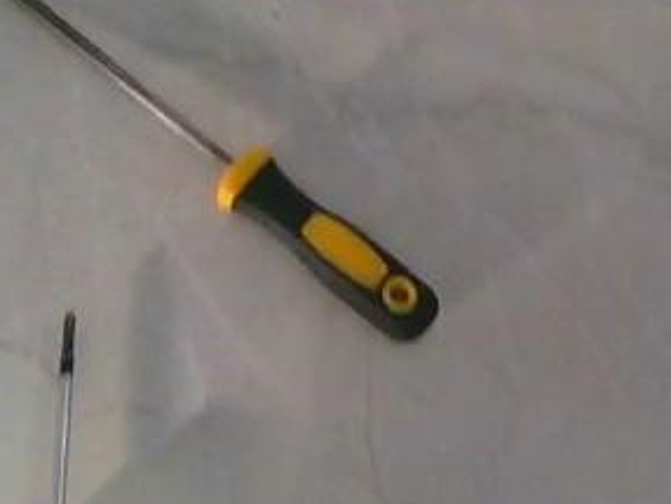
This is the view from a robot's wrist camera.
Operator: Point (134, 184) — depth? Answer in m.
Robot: About 0.232 m
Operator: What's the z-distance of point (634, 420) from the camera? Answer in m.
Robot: About 0.240 m
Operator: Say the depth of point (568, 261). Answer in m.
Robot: About 0.247 m
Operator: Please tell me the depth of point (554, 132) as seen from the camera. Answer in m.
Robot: About 0.255 m
